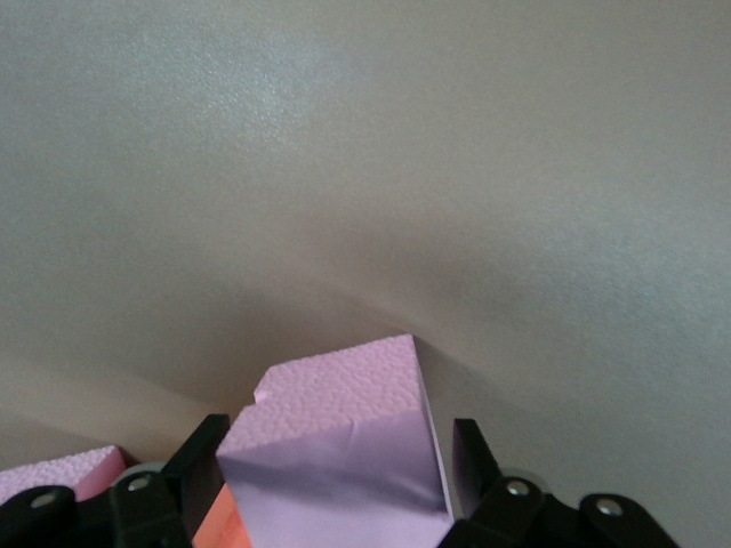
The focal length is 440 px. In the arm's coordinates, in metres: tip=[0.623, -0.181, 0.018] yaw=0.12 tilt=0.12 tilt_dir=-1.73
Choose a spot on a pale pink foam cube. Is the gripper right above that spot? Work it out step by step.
Pale pink foam cube: pixel (343, 445)
Where the gripper would land: (341, 446)
Offset right in the picture ~ 0.005 m
Offset up in the picture ~ 0.025 m
Picture right, in the arm's axes = (cos(yaw), sin(yaw)) = (cos(0.12), sin(0.12)) = (0.993, 0.120)
Picture up, in the arm's axes = (-sin(yaw), cos(yaw)) = (-0.120, 0.993)
Move = offset right * picture right + offset up * picture up = 0.005 * (0.993, 0.120) + 0.025 * (-0.120, 0.993) = (0.002, 0.025) m
New position = tip + move = (0.623, -0.181) + (0.002, 0.025) = (0.625, -0.156) m
Length of the move = sqrt(0.002**2 + 0.025**2) = 0.025 m
Lined up (within 0.02 m)? 0.025 >= 0.02, so no
